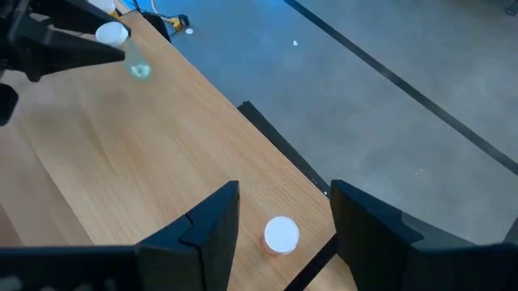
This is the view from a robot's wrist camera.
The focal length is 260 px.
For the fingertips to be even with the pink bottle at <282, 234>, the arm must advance six centimetres.
